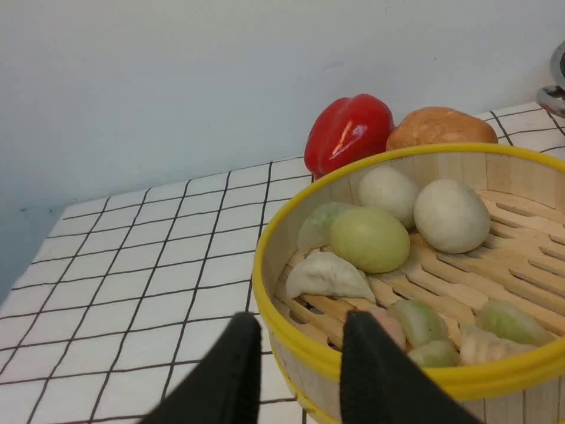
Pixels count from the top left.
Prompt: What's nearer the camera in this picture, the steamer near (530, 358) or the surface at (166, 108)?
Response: The steamer near (530, 358)

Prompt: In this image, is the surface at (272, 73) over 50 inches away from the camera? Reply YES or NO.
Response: NO

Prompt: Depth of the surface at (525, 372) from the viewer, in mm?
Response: 219 millimeters

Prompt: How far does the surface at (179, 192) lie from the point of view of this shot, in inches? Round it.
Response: 23 inches

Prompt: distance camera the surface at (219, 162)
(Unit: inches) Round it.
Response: 23 inches

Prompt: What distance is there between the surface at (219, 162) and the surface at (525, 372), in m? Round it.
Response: 0.42 meters

